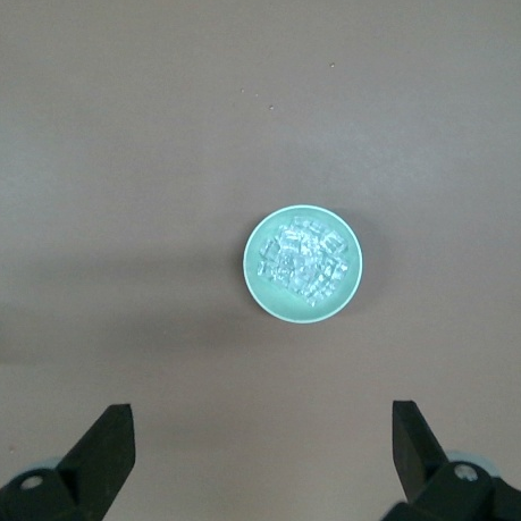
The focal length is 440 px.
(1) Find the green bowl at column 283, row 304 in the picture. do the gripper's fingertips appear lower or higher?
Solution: lower
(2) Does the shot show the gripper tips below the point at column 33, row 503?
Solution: no
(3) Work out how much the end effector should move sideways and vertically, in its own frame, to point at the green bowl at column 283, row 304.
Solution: right by 0.4 cm / down by 4.7 cm
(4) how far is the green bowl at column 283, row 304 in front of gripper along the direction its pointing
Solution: 35.8 cm
